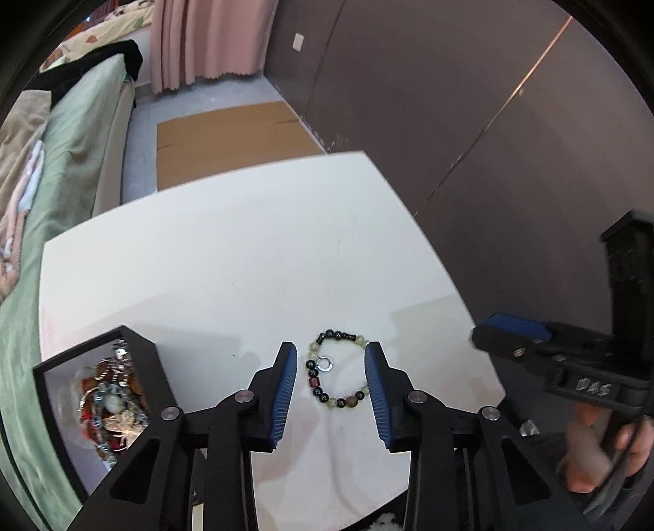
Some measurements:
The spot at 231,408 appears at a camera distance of 6.4 cm.
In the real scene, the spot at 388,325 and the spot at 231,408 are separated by 17.5 cm, point to point.
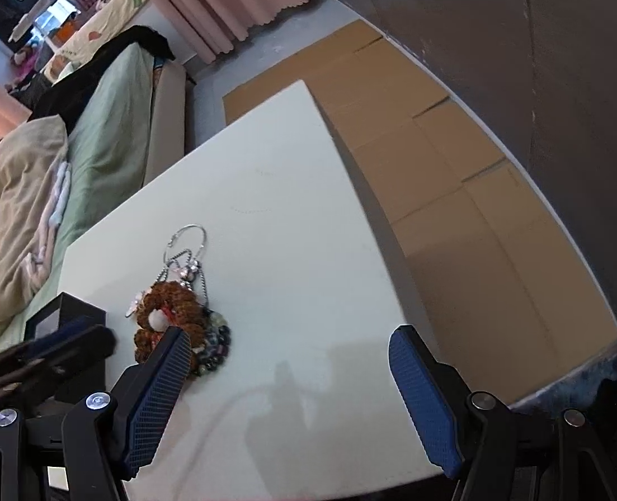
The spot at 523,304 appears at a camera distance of 52.4 cm.
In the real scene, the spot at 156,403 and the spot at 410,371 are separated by 7.3 cm, point to point.
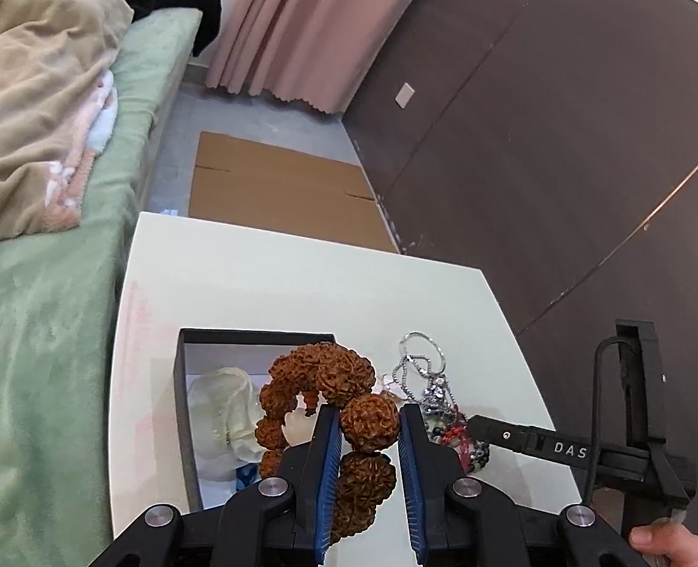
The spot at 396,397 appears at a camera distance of 30.6 cm.
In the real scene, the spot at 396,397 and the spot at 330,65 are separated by 158.5 cm, point to point.
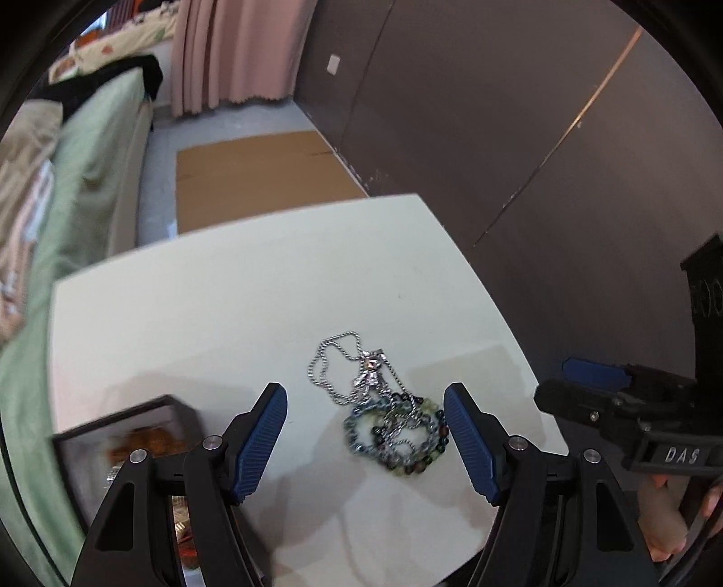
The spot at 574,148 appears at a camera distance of 34.5 cm.
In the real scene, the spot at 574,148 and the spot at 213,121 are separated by 148.5 cm, point to point.
